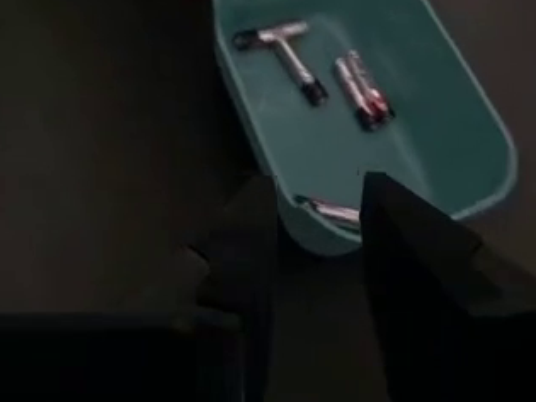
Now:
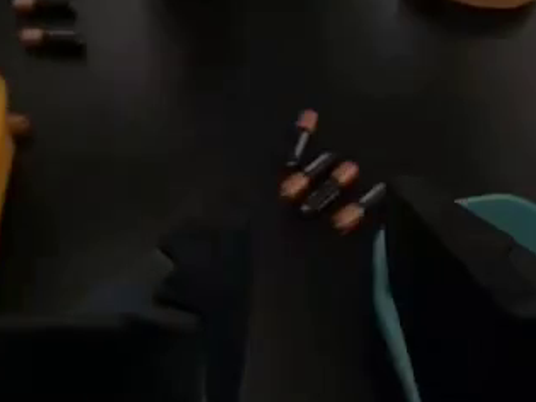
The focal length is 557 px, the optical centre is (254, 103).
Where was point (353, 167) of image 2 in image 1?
out of view
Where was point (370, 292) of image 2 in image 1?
[212, 46]
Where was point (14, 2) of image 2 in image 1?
out of view
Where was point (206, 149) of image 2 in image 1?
out of view
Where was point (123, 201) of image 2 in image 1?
out of view
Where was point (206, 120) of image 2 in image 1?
out of view
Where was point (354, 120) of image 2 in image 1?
out of view
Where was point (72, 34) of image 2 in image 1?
out of view
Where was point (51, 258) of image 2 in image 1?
out of view
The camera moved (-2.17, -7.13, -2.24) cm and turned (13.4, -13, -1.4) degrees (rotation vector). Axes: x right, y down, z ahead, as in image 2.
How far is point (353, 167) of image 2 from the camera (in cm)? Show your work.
In image 1: out of view, so can't triangulate
Estimated depth: about 38.0 cm
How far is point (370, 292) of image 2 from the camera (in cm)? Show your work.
In image 1: (212, 46)
Lens distortion: small
Corrected for the turn = (212, 46) rotated by (-13.4, 13, 1.4) degrees = (340, 178)
Disparity in y = 178 - 292 = -114 px
Pixels from centre = 178 - 103 = 75 px
Depth = (focal length * move down - pixels from centre * move ahead) / disparity = (557 * (-7.13) - 75 * (-2.24)) / (-114) = (-3971.41 - (-168)) / (-114) = -3803.41 / (-114) = 33.4 cm
